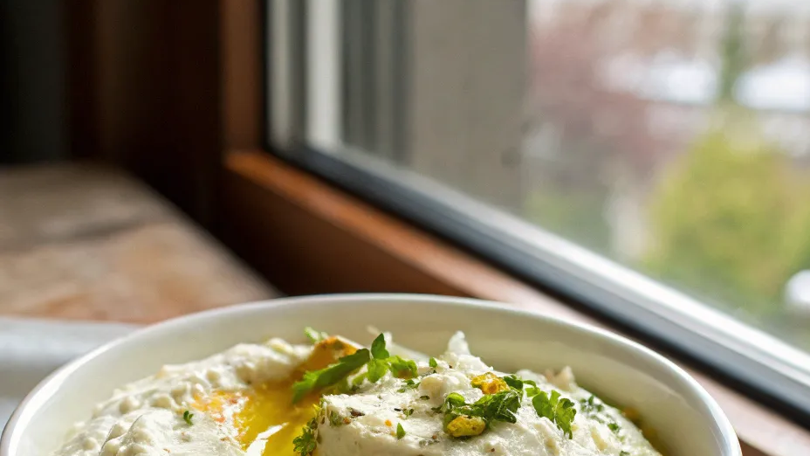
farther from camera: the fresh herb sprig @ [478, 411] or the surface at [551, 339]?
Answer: That would be the surface at [551, 339].
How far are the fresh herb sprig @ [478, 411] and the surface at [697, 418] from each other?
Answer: Around 3.5 centimetres, point to point.
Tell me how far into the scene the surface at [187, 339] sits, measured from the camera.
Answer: About 26.7 centimetres.
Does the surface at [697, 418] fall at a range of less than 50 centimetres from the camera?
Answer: yes
